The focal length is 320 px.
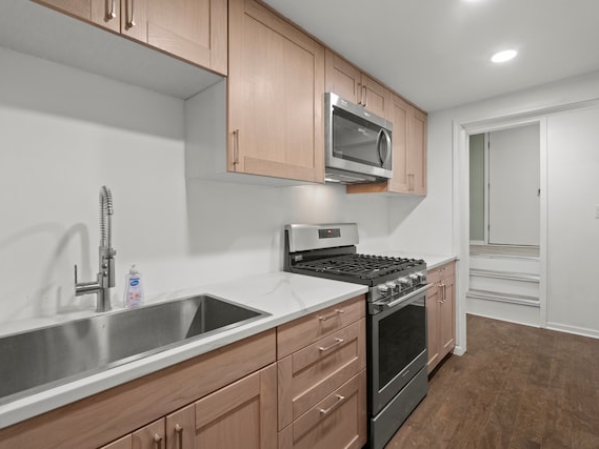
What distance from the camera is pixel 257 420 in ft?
3.53

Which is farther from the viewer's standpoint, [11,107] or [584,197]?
[584,197]

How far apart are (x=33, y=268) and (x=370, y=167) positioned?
1.79 meters

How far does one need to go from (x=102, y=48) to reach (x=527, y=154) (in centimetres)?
424

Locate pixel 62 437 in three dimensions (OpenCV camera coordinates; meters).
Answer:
(-0.51, 0.46, 0.70)

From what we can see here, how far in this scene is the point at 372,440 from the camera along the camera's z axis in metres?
1.61

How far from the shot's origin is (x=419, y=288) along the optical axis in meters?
2.03

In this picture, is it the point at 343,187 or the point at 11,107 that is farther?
the point at 343,187

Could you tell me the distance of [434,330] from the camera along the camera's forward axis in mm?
2348

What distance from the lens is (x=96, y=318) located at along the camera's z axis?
117 cm

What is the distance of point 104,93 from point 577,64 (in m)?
2.74

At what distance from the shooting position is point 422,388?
208cm

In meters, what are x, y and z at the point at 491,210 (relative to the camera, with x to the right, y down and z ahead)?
(2.47, -0.18, 3.99)

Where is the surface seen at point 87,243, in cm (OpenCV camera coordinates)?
(-85, 8, 130)

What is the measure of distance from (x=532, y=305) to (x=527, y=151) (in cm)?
178

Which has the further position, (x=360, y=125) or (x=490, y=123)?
(x=490, y=123)

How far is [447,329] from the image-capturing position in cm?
260

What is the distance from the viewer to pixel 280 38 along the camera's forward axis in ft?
5.04

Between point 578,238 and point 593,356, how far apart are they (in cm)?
114

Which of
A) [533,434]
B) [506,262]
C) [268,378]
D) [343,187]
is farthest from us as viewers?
[506,262]

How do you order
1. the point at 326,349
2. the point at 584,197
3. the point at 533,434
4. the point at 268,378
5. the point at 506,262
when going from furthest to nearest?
the point at 506,262 → the point at 584,197 → the point at 533,434 → the point at 326,349 → the point at 268,378

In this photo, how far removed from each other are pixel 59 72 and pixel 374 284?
162 cm

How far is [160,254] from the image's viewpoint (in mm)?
1501
